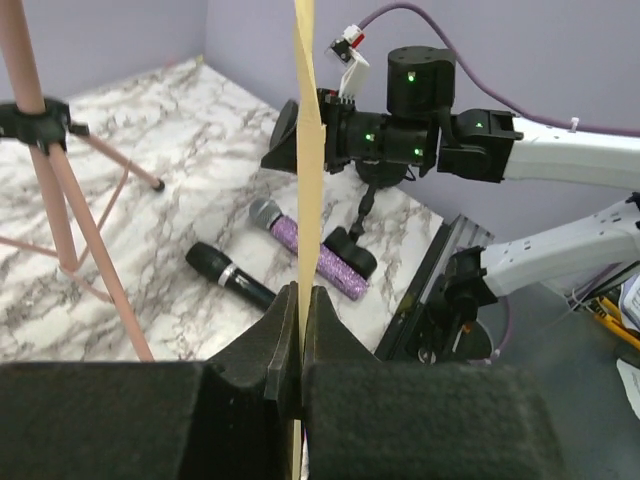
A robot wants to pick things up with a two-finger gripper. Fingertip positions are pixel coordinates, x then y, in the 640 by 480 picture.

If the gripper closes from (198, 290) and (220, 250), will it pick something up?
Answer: Yes

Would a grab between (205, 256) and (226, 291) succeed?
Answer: No

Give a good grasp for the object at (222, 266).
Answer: [[211, 297], [242, 265]]

